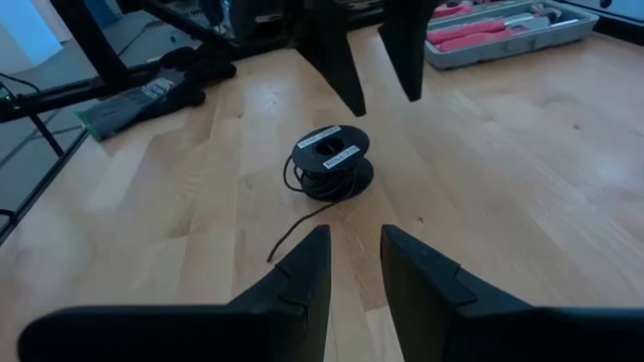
Point column 366, row 339 has a depth from the camera of 19 centimetres.
Comparing point column 456, row 179 with point column 317, row 120, the nearer to the camera is point column 456, row 179.
From the lens, point column 122, row 301 is about 24 centimetres away.
Measured from the camera, point column 227, row 180 is 33 centimetres away.
Point column 269, row 169 sits 33 centimetres from the camera.
